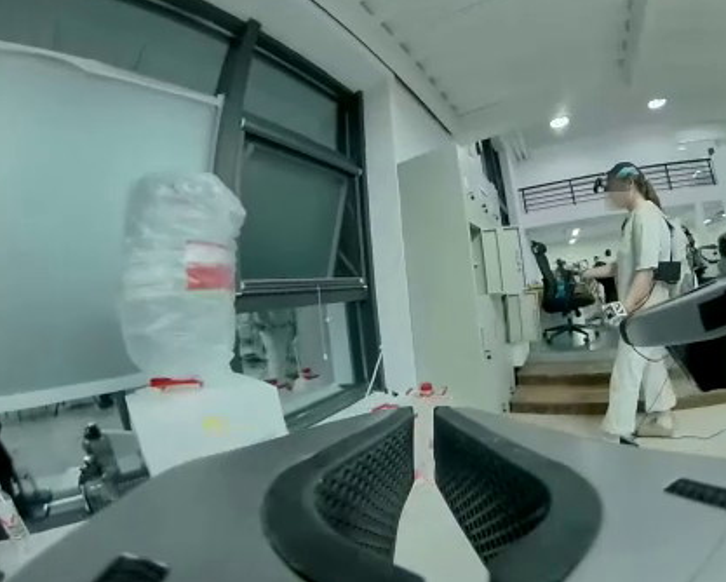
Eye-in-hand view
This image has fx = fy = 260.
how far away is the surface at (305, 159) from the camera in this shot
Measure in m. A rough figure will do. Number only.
1.6
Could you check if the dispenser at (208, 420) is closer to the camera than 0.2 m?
No.
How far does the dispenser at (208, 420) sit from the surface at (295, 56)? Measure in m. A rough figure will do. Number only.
2.1
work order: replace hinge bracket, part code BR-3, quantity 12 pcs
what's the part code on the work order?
BR-3
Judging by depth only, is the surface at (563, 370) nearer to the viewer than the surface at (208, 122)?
No.
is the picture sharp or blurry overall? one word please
blurry
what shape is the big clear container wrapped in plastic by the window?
roughly cylindrical
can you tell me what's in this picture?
a robot gripper's two dark jaws reach into an indoor room with a plastic-wrapped water jug by the windows and a person in light clothes standing on the right.
